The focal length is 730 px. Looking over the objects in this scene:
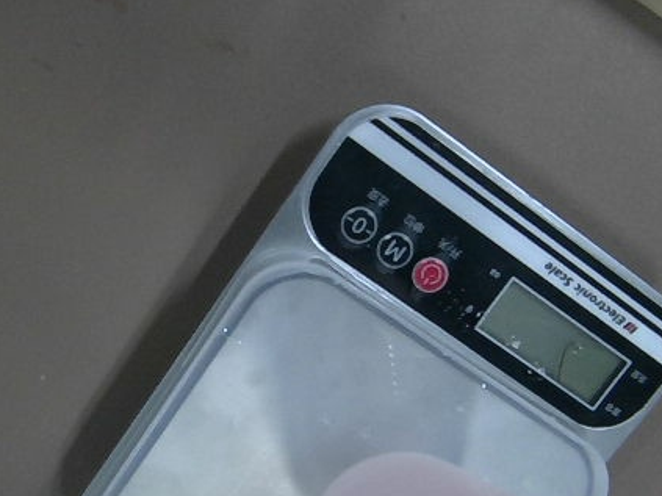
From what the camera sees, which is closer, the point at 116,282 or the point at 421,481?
the point at 421,481

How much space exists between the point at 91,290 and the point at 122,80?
72 mm

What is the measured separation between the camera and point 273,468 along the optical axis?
0.227m

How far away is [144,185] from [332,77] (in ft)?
0.237

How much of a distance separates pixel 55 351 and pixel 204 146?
89 millimetres

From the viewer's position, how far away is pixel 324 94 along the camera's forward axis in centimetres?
24.7

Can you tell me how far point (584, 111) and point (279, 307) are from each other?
12.7 centimetres

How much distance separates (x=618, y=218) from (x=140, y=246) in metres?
0.170

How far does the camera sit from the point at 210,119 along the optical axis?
24.3 centimetres

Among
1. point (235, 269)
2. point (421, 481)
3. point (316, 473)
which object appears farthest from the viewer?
point (235, 269)

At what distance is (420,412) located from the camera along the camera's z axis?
0.758ft

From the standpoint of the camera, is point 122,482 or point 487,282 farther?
point 487,282

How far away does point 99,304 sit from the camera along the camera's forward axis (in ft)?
0.814

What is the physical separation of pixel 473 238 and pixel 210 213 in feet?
0.288

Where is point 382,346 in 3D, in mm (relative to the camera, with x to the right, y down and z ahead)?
(16, 31, 226)

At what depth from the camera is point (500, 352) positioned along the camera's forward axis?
24.9 cm

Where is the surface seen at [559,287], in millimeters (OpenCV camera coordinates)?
(75, 13, 249)

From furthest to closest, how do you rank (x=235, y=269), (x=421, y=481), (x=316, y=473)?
1. (x=235, y=269)
2. (x=316, y=473)
3. (x=421, y=481)

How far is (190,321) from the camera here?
0.834 ft

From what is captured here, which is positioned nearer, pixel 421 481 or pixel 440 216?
pixel 421 481

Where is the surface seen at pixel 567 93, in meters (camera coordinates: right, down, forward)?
(0.080, -0.052, 0.259)

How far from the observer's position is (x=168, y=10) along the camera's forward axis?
0.235 m

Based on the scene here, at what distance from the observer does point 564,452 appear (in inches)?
9.57
